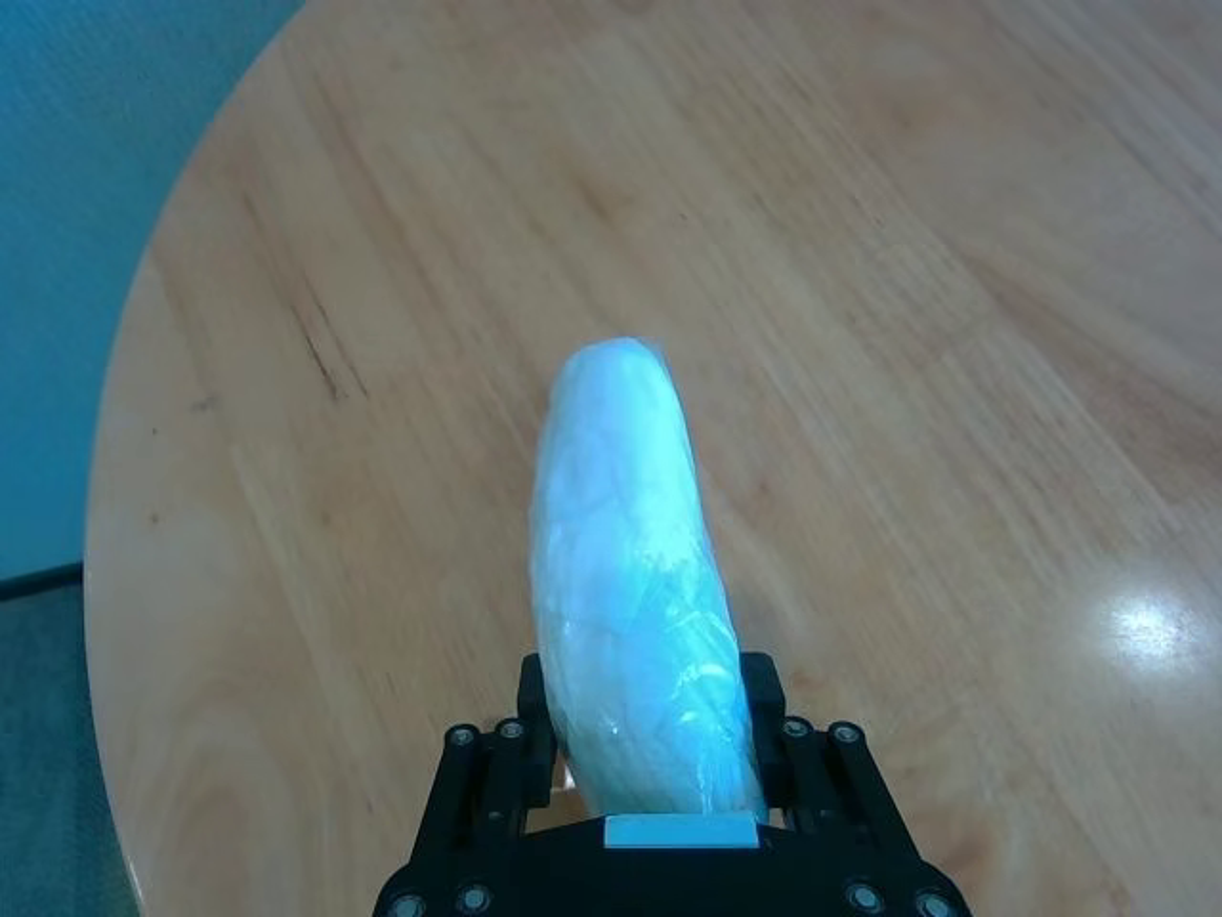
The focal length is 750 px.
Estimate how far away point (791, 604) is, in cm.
20.1
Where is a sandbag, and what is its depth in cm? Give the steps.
Location: (627, 554)
Edge pixels: (531, 609), (717, 572)
Span in pixels = √((717 − 531)² + (609 − 572)²) = 190 px
Physical span ≈ 4.1 cm
Distance = focal length × physical span / span in pixels = 750 × 4.1 / 190 = 16.2 cm
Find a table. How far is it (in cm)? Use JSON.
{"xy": [917, 289], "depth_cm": 23.4}
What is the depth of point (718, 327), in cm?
23.1
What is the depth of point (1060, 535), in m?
0.21
